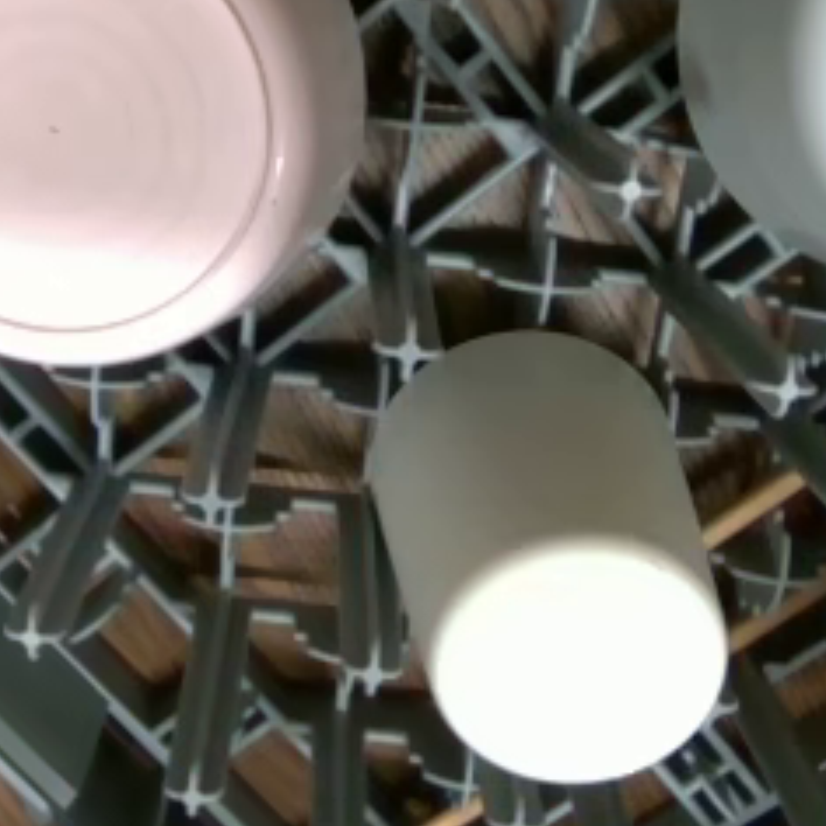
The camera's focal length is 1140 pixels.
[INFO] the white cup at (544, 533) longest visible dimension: 99 millimeters
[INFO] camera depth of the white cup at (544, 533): 210 millimeters
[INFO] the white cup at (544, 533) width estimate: 60 millimeters
